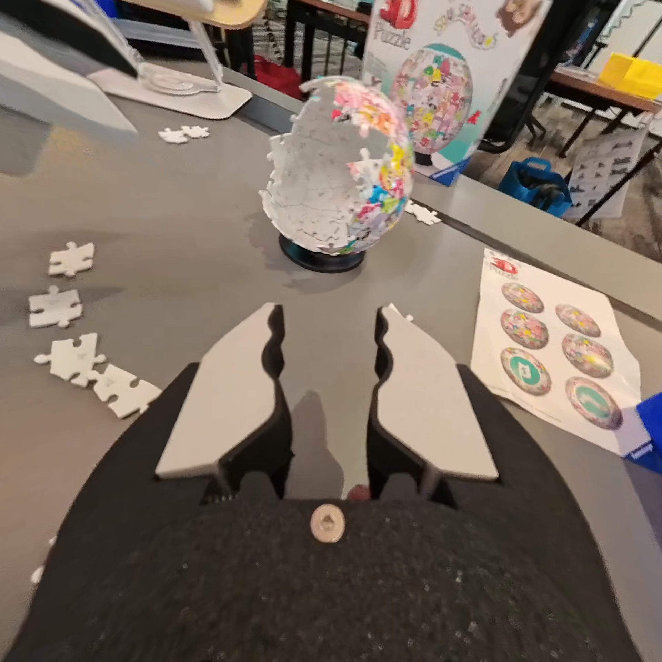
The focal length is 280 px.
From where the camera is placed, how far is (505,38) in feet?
1.019

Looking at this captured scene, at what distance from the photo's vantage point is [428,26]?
0.338m

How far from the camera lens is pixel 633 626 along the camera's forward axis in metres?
0.145

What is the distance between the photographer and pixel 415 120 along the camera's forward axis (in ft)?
1.332

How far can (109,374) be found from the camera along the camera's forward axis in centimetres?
17.3

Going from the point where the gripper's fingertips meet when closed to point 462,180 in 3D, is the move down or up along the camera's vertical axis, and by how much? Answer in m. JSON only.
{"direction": "up", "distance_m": 0.238}

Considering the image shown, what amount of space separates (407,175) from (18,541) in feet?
0.984

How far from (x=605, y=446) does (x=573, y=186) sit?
2220mm

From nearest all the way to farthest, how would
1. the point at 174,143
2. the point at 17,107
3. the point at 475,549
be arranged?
the point at 475,549, the point at 17,107, the point at 174,143

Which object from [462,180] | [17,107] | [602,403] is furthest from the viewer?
[462,180]

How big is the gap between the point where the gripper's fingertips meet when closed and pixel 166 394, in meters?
0.084

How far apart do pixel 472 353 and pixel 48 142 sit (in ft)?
1.663

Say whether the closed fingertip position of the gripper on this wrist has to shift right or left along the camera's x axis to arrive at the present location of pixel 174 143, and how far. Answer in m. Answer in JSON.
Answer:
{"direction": "left", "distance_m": 0.206}

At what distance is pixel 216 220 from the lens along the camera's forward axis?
287 mm

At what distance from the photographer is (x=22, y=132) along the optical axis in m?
0.128

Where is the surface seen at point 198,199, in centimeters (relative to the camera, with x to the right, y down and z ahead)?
(-14.5, -14.4, 30.3)

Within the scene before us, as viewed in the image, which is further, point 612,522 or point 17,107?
point 612,522

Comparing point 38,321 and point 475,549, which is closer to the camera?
point 475,549

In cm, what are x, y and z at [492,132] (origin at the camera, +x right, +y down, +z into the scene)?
(79.9, -98.1, 137.1)

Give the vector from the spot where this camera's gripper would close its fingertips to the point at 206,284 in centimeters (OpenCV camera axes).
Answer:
(-10.4, -2.8, 9.0)

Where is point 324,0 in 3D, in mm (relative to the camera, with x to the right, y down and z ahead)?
(-43, -2109, 1773)

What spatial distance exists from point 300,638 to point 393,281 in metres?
0.267

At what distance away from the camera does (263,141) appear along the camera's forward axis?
0.417 metres

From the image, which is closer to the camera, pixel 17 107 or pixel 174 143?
pixel 17 107

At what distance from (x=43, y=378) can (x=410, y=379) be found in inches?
8.46

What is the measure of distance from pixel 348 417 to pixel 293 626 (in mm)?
150

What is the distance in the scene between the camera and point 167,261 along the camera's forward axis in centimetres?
24.1
